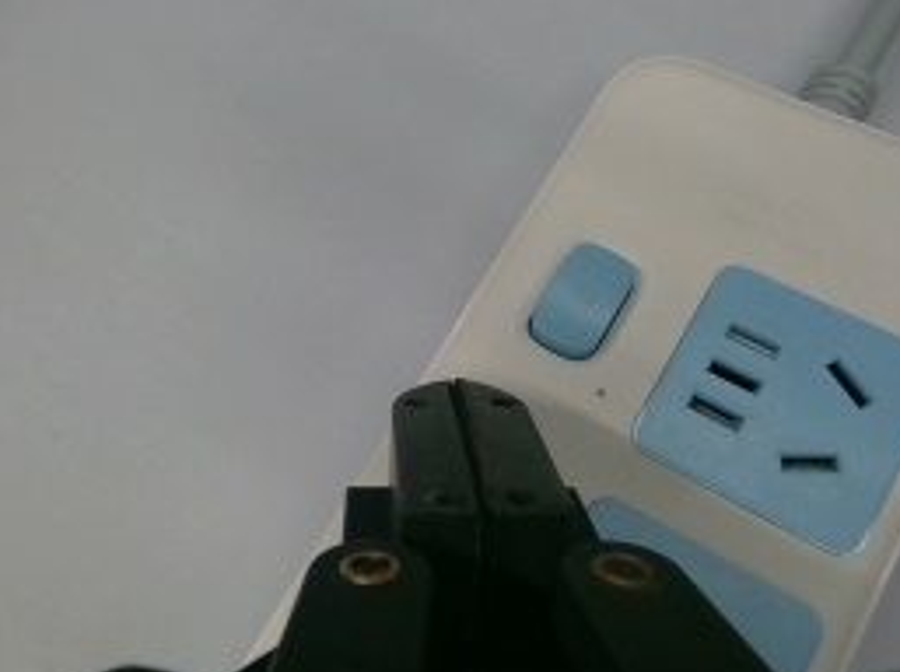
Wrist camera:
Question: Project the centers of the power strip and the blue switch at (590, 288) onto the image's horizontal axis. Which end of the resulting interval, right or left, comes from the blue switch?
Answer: left

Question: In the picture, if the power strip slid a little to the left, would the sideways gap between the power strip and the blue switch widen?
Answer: no

